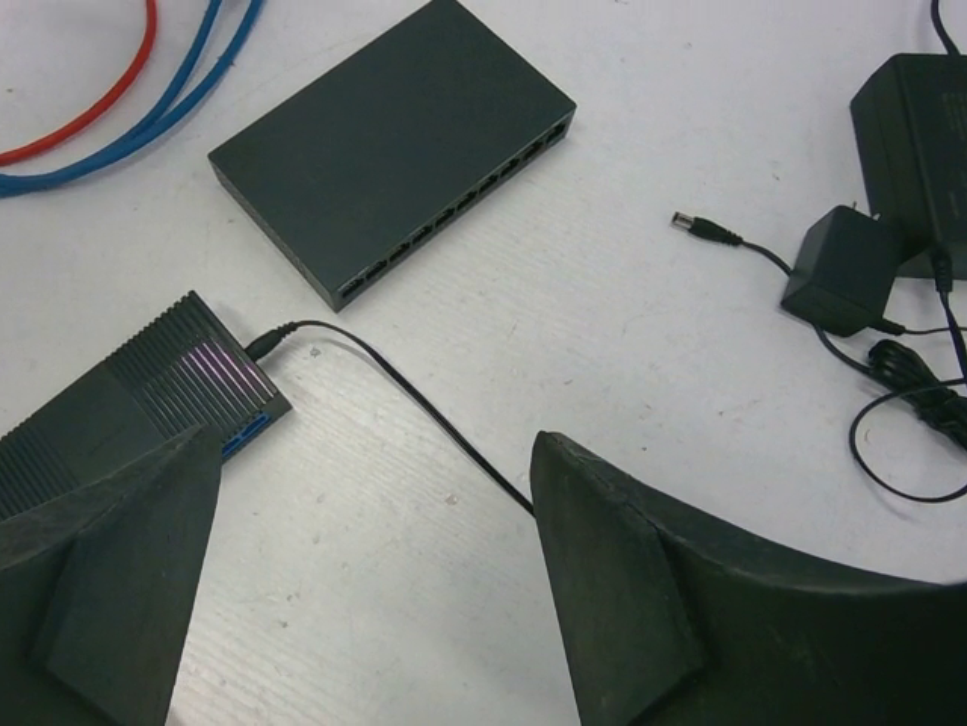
Which side border of the image, right or left, has more space between it and the small adapter seen at 851,248?
Options: right | left
left
Rejecting the object shown higher in the frame, which of the large power adapter seen at 940,105 or the small adapter seen at 851,248 would be chosen?
Options: the large power adapter | the small adapter
the small adapter
In a selfie-style mirrored version of this photo, is the large power adapter seen at 940,105 on the left side?
Options: yes | no
yes
